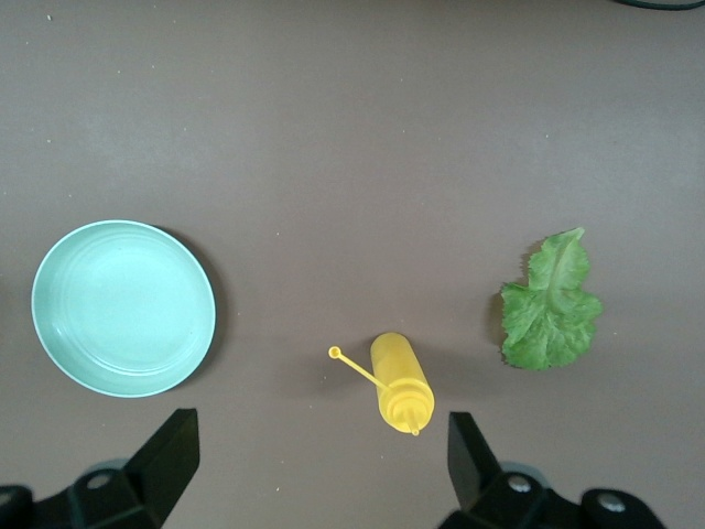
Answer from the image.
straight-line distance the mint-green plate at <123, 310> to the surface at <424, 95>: 41.1 cm
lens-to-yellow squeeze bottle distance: 35.9 cm
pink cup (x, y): not visible
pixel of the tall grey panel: not visible
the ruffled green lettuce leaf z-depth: 47.7 cm
